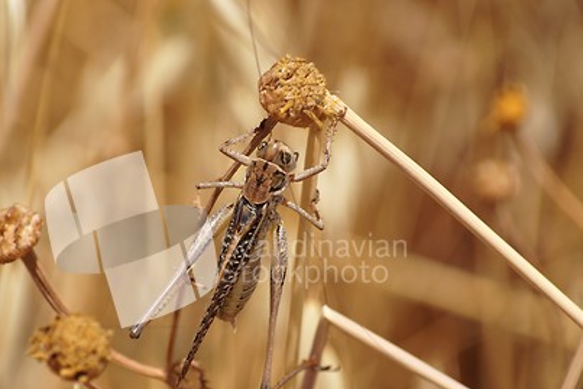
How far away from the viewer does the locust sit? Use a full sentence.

The z-distance from the camera to the locust is 0.142 m.

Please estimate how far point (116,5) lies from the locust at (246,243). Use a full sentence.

The 3D distance between point (116,5) and the locust at (246,243) comes to 0.077 m.

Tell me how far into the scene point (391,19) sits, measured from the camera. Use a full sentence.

In camera coordinates, point (391,19) has a depth of 0.203 m.

